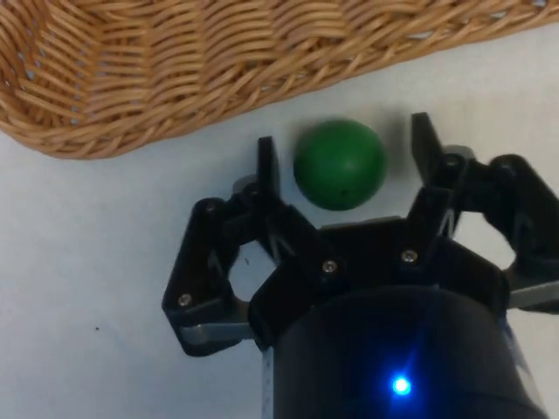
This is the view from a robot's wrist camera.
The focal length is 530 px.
From the image, the width of the green ball is estimated at 4.2 centimetres.
The distance separating the basket at (x=107, y=78) and the green ball at (x=341, y=163) is roughly 10.2 centimetres.
